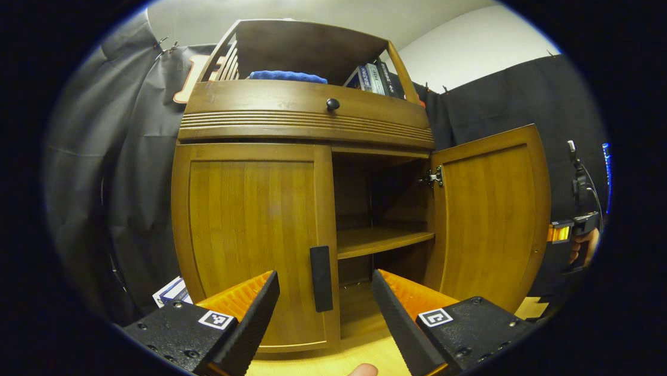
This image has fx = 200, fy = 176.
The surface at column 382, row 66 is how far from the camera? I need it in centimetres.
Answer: It's roughly 52.2 cm from the lens.
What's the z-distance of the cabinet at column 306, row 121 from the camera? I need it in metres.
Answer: Estimated at 0.304 m.
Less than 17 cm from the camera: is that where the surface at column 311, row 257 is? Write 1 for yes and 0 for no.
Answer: 0
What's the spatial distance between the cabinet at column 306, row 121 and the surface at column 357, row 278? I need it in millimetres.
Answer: Approximately 678 mm.
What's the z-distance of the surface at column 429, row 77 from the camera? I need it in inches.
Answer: The depth is 46.0 in.
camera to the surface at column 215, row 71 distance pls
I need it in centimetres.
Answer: It's about 53.7 cm away.
